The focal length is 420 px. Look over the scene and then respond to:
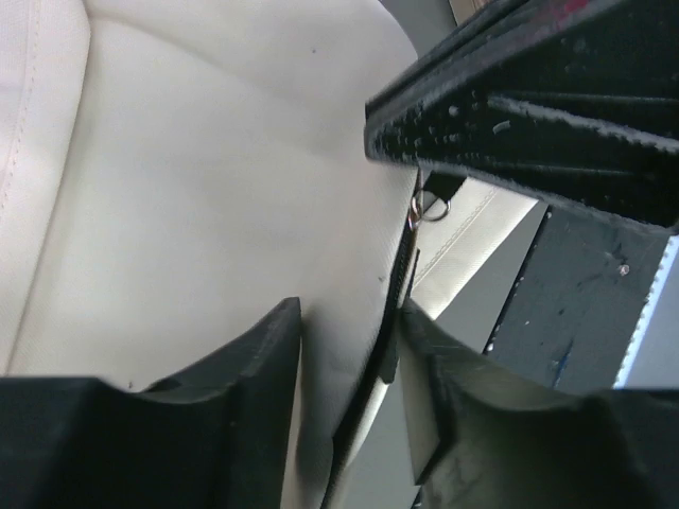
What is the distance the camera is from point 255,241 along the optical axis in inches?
8.71

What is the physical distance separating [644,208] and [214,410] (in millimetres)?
104

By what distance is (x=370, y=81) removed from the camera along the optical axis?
0.209 meters

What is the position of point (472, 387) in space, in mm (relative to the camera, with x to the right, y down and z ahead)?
(22, 23, 71)

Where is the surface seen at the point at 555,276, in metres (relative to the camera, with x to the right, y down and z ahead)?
(0.149, 0.015, 0.291)

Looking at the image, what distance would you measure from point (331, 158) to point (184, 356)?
12.9cm

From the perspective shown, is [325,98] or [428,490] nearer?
[428,490]

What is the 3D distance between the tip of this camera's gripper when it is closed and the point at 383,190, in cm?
4.5

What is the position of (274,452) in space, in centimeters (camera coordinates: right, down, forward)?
(-1.6, 4.4, 9.3)

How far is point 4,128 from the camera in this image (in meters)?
0.183

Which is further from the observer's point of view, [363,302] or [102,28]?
[102,28]

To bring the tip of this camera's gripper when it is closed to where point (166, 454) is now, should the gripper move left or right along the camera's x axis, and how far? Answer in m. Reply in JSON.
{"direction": "left", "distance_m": 0.022}

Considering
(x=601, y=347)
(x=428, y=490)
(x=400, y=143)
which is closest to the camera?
(x=428, y=490)

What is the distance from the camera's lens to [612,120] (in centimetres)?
8.8

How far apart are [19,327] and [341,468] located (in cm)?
16.2

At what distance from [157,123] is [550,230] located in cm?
25.6

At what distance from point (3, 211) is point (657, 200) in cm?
24.3

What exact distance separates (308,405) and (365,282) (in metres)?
0.047

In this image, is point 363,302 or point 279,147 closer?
point 363,302

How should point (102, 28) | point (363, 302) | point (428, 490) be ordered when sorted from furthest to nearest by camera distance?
point (102, 28), point (363, 302), point (428, 490)

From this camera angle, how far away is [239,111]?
0.708 feet

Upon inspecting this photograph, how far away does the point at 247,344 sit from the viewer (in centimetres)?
9.9

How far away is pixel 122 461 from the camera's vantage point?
1.55 inches

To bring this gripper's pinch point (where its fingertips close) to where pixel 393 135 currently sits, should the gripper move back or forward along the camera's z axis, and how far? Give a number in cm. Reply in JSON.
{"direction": "back", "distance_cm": 4.0}

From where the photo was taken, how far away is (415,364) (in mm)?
98

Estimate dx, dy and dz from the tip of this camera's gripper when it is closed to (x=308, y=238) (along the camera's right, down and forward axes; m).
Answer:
(-0.021, -0.029, 0.079)

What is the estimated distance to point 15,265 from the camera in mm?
185
